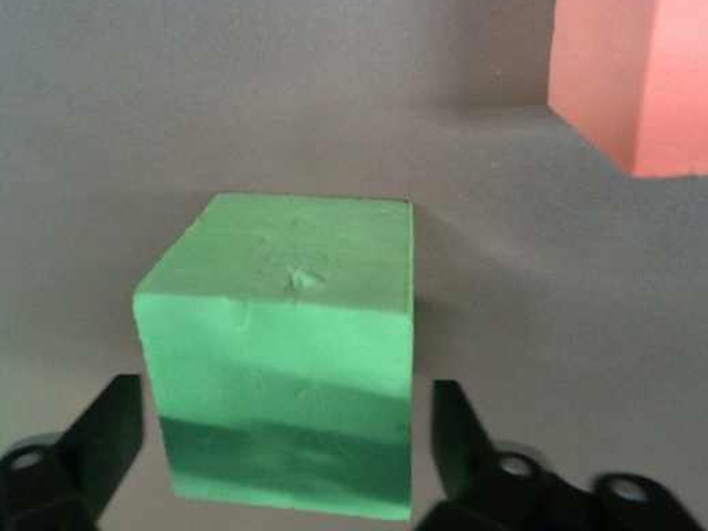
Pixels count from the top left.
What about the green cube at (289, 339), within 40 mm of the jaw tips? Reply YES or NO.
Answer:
NO.
